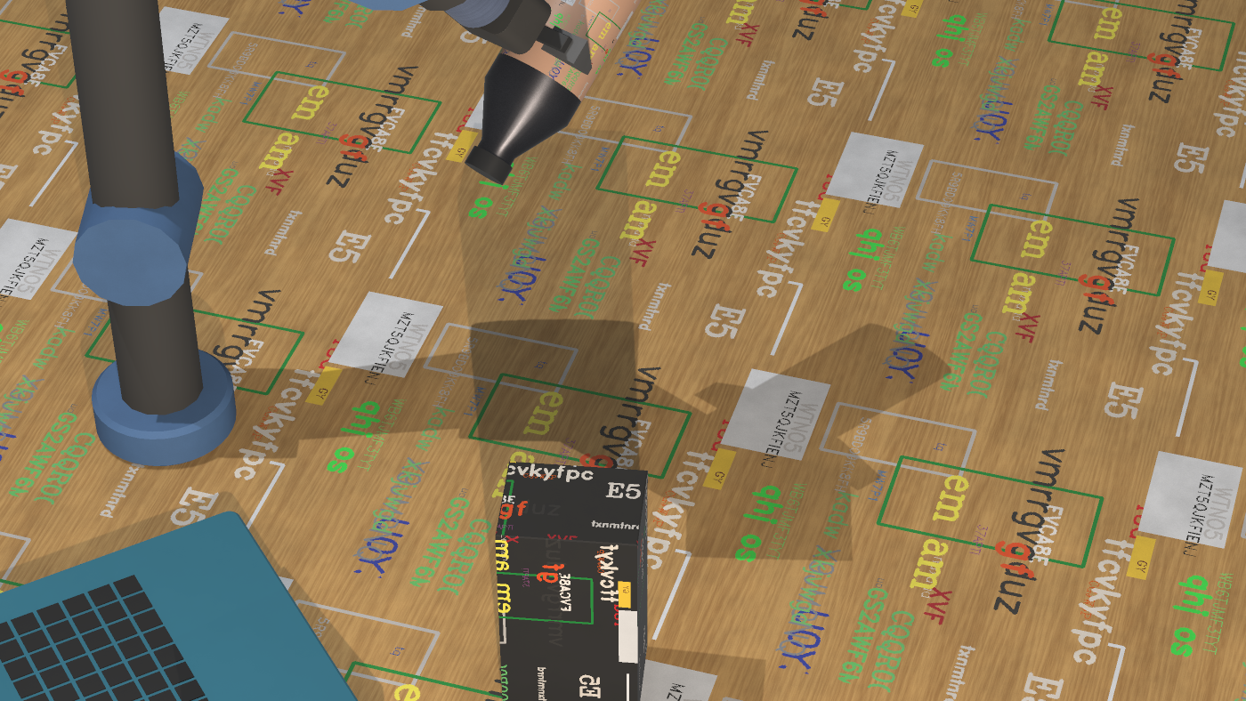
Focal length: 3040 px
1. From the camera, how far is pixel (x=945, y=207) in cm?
248 centimeters.
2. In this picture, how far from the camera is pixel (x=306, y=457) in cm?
226 centimeters.
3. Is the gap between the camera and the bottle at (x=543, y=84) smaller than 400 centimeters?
Yes.
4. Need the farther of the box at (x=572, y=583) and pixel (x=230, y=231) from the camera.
Pixel (x=230, y=231).
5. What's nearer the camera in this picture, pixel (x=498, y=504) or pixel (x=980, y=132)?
Pixel (x=498, y=504).
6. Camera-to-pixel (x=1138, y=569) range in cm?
217 centimeters.
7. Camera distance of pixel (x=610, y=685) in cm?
204 centimeters.
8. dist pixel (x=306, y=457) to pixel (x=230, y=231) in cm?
28 centimeters.
